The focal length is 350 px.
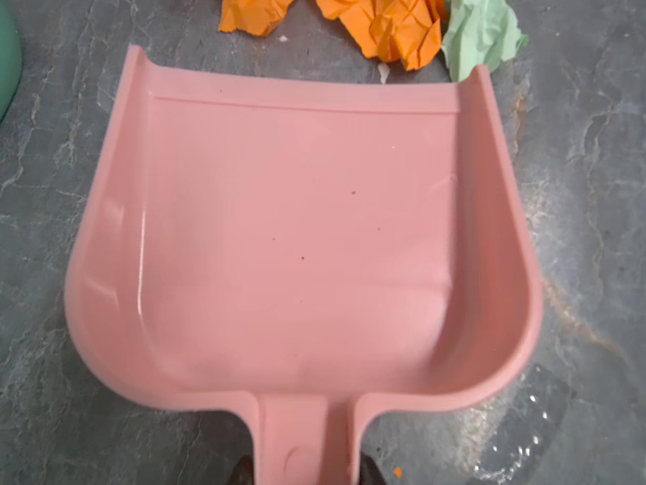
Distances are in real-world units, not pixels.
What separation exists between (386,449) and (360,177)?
99 millimetres

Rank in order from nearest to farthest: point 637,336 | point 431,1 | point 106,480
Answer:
point 106,480 → point 637,336 → point 431,1

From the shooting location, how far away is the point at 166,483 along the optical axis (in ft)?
0.416

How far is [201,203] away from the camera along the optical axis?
0.430ft

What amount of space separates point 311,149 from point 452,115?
0.059m

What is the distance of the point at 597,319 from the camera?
15.0 centimetres

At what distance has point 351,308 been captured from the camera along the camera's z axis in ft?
0.418

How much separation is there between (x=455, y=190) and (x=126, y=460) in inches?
6.38

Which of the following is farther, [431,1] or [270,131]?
[431,1]

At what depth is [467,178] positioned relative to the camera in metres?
0.140

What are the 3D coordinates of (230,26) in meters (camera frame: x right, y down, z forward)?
(-0.049, -0.104, 0.189)

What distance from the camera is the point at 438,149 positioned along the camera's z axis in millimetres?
146

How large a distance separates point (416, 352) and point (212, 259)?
80 mm

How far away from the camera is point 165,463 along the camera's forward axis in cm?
12.9

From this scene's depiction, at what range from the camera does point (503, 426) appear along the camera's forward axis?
13.6 centimetres

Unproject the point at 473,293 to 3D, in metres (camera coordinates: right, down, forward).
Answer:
(0.053, 0.017, 0.126)

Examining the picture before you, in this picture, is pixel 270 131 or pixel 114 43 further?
pixel 114 43

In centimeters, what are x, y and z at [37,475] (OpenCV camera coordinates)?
(-11.2, 8.5, 12.6)

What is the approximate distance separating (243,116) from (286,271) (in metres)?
0.060

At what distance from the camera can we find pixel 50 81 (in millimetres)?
178

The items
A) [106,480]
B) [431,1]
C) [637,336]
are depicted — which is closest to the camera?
[106,480]

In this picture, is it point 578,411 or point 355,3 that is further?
point 355,3

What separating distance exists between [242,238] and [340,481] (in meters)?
0.082
